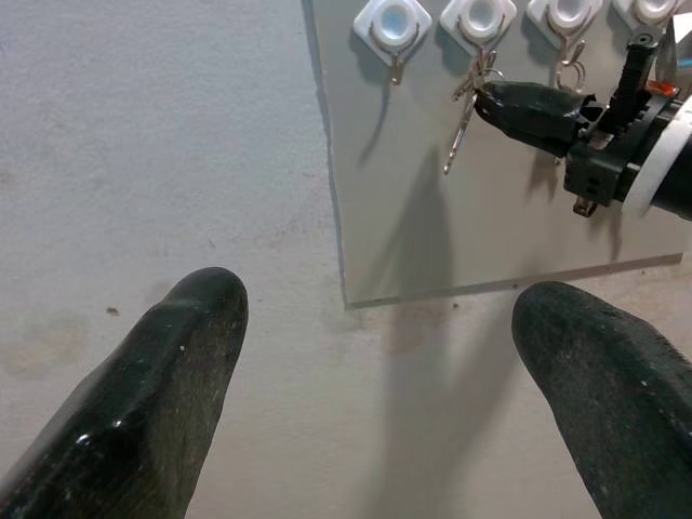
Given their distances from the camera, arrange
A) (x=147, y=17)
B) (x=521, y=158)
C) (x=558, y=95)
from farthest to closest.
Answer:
(x=521, y=158) > (x=147, y=17) > (x=558, y=95)

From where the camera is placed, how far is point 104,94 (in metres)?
0.29

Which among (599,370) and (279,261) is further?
(279,261)

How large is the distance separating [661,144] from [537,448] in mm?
317

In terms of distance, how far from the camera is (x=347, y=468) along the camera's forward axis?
397mm

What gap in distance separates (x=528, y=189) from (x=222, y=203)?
0.755 feet

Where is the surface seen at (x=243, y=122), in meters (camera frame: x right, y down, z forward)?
(-0.074, -0.095, 0.302)

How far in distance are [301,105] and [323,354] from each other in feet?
0.64

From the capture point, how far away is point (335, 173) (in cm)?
31.7

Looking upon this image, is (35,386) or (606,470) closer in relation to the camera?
(606,470)

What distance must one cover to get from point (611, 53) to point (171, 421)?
364 mm

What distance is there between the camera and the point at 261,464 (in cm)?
38.6

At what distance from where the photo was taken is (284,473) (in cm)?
39.1

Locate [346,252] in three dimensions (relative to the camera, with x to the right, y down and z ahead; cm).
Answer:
(-0.4, -0.6, 33.7)

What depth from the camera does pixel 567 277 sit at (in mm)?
361

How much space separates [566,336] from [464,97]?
0.869 ft

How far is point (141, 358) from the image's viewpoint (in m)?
0.06

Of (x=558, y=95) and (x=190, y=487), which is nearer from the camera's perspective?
(x=190, y=487)

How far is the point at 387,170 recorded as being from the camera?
32.0 centimetres

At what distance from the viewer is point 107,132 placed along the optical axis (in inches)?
11.57

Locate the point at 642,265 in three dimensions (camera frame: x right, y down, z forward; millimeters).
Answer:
(245, 5, 365)

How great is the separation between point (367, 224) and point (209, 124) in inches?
5.20

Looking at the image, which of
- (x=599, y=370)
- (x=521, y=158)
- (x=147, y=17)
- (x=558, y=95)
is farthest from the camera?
(x=521, y=158)
